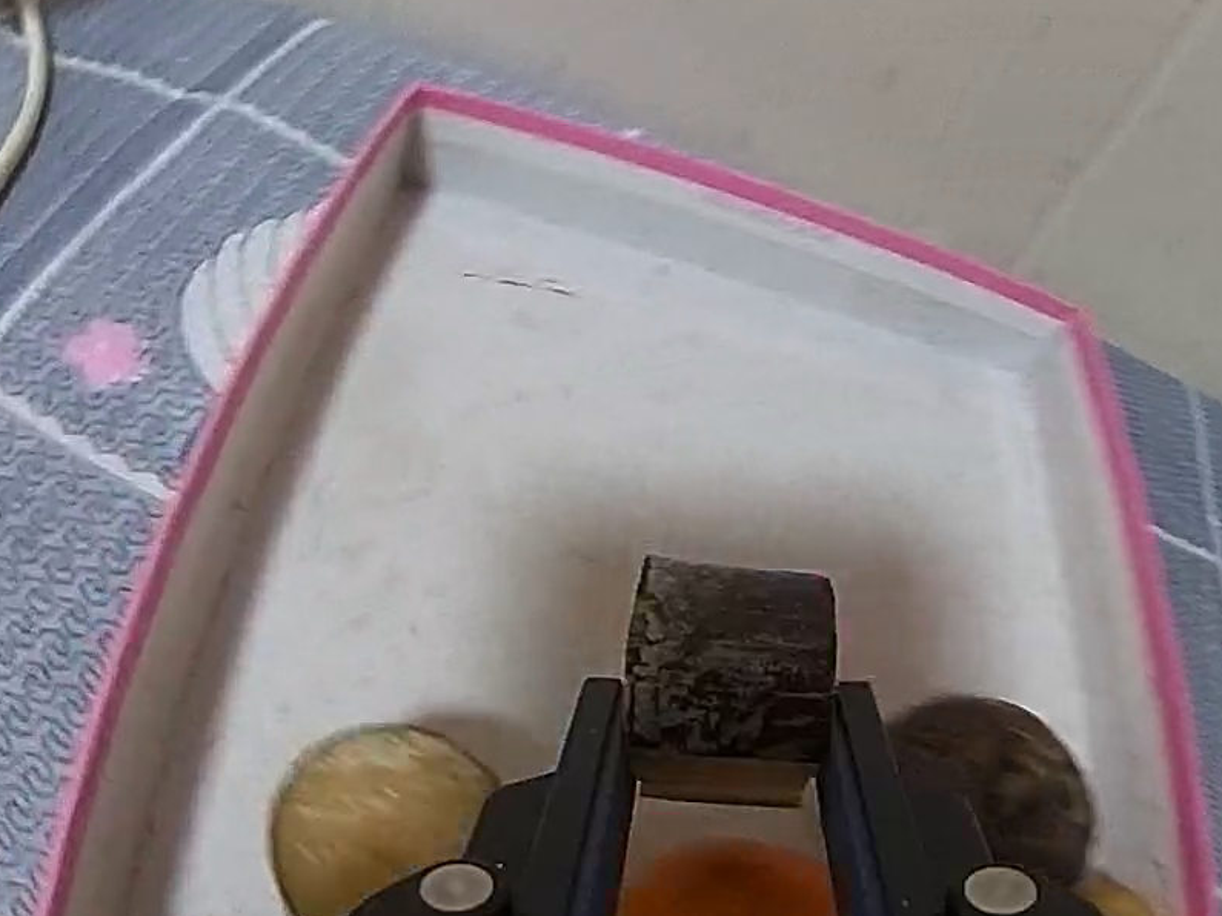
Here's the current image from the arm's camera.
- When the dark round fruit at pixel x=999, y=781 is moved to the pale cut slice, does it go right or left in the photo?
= left
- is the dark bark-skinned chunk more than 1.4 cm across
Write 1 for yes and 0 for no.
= 1
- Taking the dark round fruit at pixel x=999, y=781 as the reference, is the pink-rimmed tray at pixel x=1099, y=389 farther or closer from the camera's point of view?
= farther
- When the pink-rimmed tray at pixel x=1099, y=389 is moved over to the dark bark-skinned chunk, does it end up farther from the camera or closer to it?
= closer
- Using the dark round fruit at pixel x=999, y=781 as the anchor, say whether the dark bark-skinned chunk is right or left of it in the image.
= left
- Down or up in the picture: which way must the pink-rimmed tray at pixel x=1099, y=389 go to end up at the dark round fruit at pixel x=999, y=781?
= down
